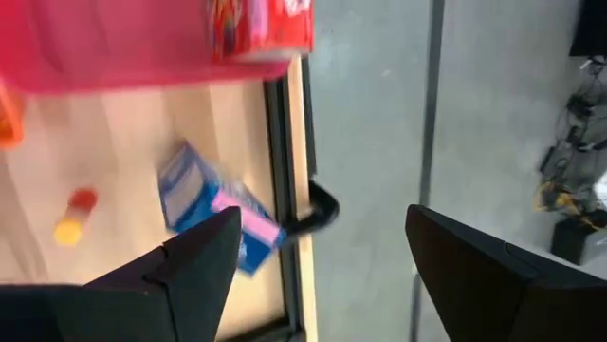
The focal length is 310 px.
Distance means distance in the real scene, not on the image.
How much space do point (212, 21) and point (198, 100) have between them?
70 mm

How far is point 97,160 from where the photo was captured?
26.5 centimetres

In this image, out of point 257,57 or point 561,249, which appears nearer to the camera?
point 257,57

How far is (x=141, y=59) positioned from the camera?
0.257 m

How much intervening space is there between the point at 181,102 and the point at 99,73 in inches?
2.58

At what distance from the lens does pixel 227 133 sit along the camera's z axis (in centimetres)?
30.5

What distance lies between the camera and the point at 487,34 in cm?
153.0

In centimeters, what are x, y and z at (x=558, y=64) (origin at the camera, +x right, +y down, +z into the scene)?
(154.1, -64.1, 184.3)

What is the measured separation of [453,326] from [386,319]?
1.980m

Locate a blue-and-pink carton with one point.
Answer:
(213,209)

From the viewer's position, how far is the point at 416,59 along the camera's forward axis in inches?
54.19

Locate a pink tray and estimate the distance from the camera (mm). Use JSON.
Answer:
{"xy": [104, 43], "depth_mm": 244}

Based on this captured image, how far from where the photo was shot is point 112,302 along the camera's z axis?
0.140ft

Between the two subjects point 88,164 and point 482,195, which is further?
point 482,195

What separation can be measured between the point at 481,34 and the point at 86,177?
177.5cm

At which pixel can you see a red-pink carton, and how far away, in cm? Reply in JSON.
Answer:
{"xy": [256, 24], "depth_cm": 16.7}

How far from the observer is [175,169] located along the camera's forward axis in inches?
9.84

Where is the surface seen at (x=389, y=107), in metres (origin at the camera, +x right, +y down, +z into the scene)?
(0.388, -0.281, 1.383)

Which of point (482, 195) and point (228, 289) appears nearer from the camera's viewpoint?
point (228, 289)

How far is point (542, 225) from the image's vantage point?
235.0 centimetres
